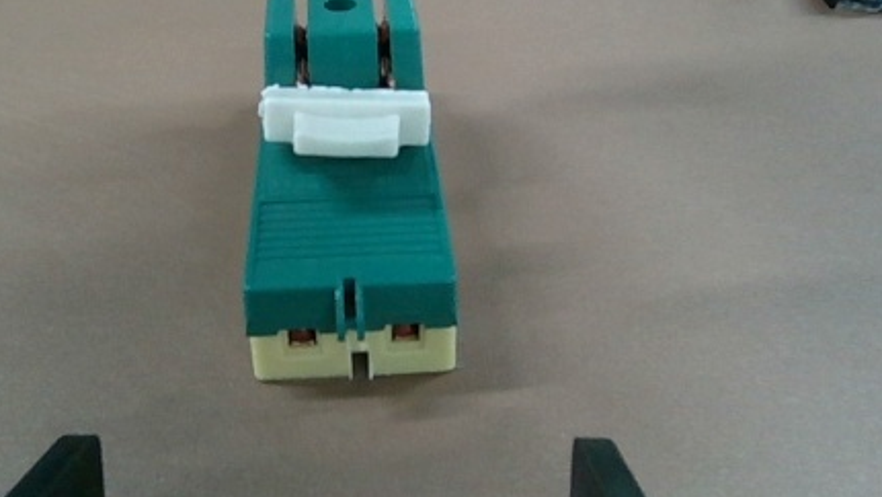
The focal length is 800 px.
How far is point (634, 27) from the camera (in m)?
0.308
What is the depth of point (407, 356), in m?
0.171
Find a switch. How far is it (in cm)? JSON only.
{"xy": [349, 231], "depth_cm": 16.8}
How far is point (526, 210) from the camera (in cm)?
22.0
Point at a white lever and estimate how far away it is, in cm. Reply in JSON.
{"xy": [349, 118], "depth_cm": 17.7}
